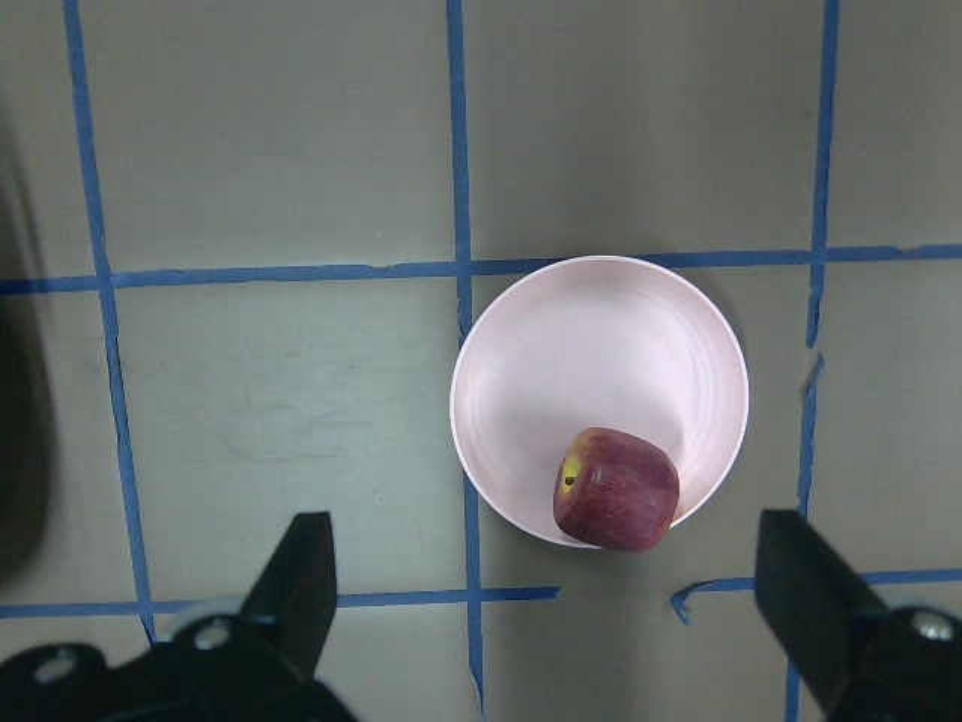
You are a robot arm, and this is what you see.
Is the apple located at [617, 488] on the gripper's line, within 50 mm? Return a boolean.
False
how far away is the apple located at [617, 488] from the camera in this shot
416 mm.
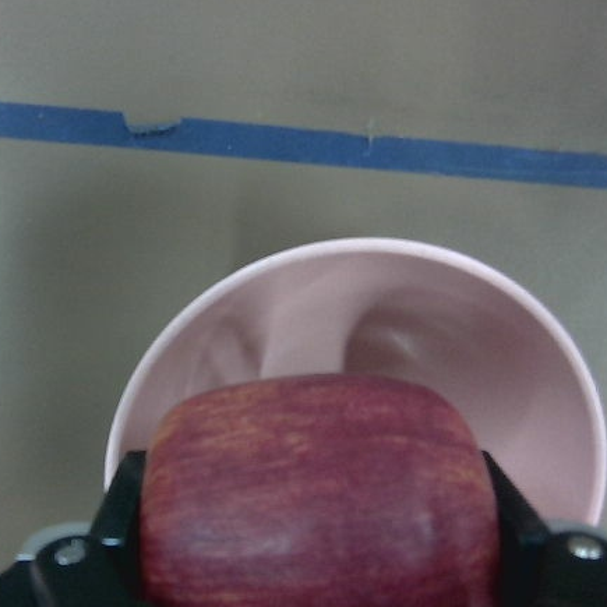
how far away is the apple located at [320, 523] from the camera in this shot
110 mm.
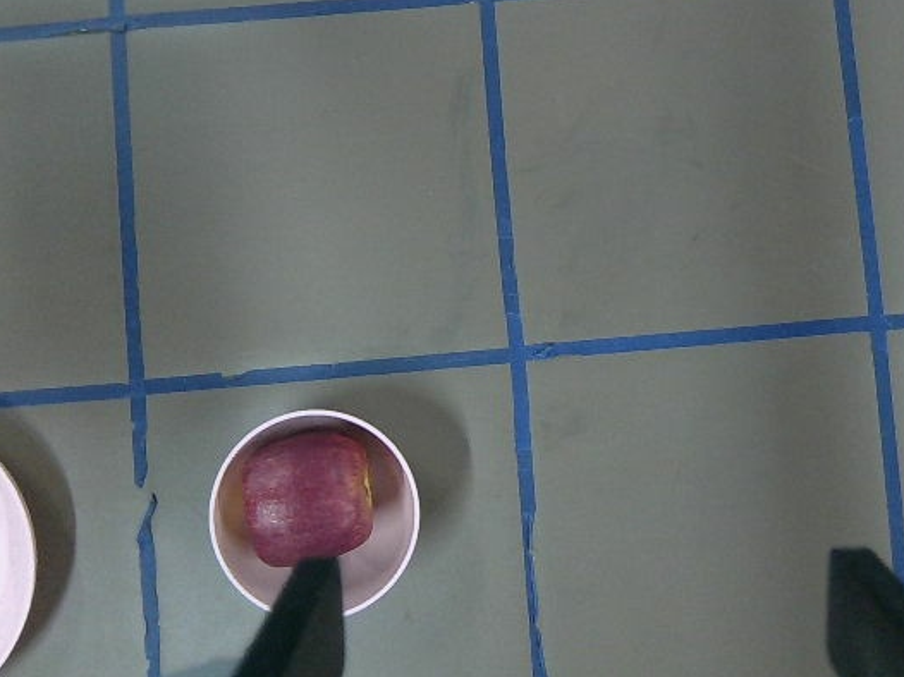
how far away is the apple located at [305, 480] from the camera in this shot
457 mm.
